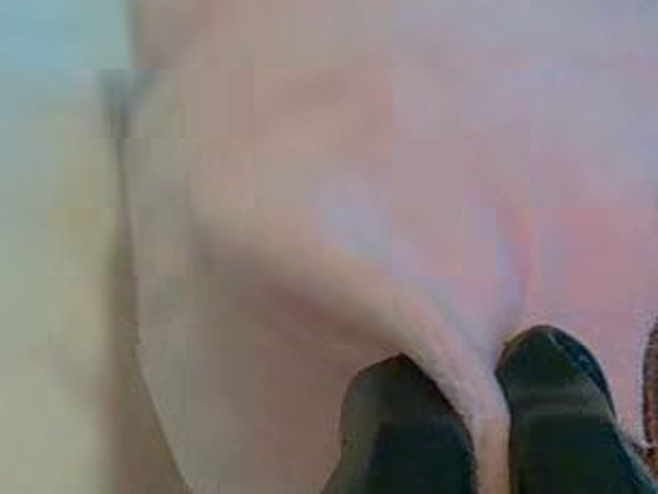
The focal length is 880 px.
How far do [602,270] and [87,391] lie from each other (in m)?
0.177

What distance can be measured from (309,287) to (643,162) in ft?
0.297

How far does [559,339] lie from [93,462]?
0.184 metres

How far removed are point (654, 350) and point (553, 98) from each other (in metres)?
0.059

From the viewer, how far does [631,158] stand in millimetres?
164

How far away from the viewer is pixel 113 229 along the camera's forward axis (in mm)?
325

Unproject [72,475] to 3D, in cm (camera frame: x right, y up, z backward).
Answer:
(-7.0, -6.3, -24.2)

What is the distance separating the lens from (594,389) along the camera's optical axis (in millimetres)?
84

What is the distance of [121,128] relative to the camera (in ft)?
1.226

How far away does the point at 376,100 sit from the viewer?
155 mm

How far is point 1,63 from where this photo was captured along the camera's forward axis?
1.246 feet

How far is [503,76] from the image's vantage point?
0.171m

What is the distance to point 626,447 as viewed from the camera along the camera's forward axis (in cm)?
7.3

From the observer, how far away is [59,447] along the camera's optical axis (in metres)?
0.249

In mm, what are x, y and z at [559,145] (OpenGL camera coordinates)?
(41, 18, -156)

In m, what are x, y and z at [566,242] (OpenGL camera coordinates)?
(0.038, 0.001, -0.138)

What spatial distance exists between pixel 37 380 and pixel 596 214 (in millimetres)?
181
